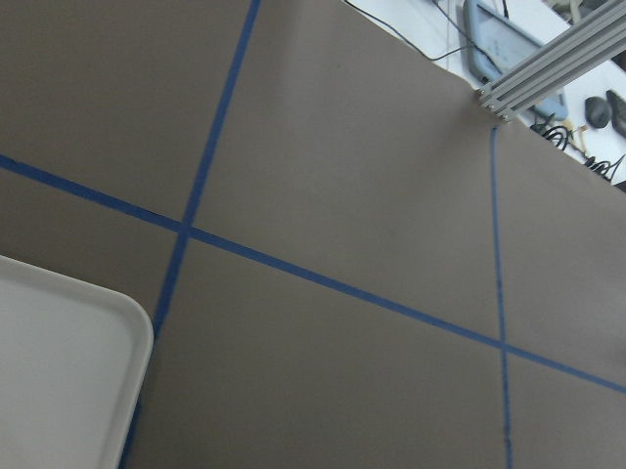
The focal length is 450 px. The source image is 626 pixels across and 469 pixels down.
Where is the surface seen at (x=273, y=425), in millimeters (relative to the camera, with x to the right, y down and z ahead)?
(-33, 157, 378)

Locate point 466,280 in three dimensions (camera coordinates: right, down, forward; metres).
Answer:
(0.188, 0.054, 0.560)

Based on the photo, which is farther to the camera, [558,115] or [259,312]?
[558,115]

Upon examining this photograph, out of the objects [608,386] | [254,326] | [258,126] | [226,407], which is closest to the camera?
[226,407]

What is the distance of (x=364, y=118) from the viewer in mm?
561

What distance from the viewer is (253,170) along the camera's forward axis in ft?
1.479

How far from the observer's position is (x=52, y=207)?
13.57 inches

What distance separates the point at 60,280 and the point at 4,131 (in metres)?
0.126

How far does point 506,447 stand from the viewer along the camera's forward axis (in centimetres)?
50.4

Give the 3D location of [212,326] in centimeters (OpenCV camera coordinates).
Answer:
(-8.4, 7.5, 37.9)

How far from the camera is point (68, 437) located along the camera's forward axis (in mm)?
302

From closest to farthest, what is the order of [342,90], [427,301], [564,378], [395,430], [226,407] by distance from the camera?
[226,407]
[395,430]
[427,301]
[342,90]
[564,378]

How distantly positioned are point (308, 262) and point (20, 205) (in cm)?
24.5

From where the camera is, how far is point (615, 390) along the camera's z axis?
0.647 m

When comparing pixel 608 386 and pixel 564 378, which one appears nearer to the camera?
pixel 564 378

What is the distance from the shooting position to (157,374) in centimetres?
34.5

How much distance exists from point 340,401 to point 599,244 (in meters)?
0.589

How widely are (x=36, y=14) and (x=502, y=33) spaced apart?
36.90 inches

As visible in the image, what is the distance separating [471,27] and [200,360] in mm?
896

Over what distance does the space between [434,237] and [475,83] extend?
52.0 centimetres

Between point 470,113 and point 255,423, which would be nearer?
point 255,423

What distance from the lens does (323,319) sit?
0.436m

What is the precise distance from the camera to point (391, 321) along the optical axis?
47.9 centimetres
